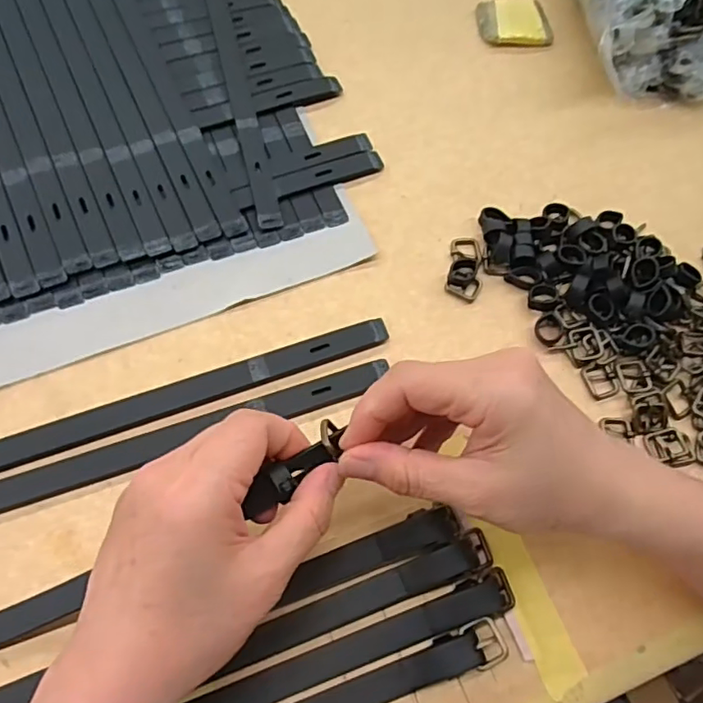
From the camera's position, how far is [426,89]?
44.8 cm

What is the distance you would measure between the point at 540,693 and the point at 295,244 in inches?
11.65

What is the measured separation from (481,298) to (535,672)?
220 mm

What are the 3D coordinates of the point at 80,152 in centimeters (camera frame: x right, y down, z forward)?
(-17.9, -13.2, 39.0)

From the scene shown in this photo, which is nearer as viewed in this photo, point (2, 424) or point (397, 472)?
point (397, 472)

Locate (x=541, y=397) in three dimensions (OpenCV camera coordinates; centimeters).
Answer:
(8.1, 1.9, 24.0)

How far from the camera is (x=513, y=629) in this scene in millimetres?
294

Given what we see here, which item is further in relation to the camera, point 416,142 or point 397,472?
point 416,142

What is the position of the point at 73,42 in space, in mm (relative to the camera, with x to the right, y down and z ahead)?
(-201, -224, 428)

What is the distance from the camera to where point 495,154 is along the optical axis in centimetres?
42.4

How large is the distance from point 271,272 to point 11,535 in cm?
20.5

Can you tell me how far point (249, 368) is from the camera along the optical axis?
13.47 inches

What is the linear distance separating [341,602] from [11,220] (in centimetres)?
30.4

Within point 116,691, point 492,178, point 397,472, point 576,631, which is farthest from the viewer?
point 492,178

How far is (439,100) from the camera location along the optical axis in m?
0.445

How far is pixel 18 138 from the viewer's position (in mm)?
391

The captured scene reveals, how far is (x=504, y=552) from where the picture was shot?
30.9 centimetres

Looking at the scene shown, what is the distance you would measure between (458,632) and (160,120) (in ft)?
1.229

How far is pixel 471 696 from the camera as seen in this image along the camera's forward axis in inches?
11.07

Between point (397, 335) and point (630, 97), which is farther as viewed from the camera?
point (630, 97)

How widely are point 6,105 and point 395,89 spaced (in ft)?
0.896

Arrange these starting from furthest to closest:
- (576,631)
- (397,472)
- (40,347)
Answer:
(40,347)
(576,631)
(397,472)

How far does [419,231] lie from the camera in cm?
39.4
